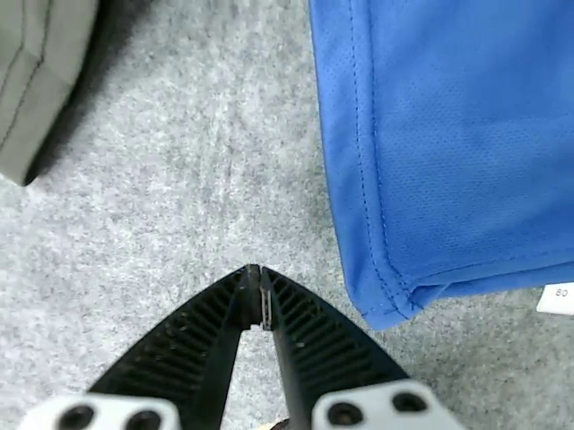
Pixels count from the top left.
What's the depth to pixel (x=405, y=242)?

about 15.1 centimetres

What's the depth to pixel (x=368, y=193)?

about 14.4 centimetres

What's the depth to pixel (x=332, y=293)?

about 16.3 centimetres

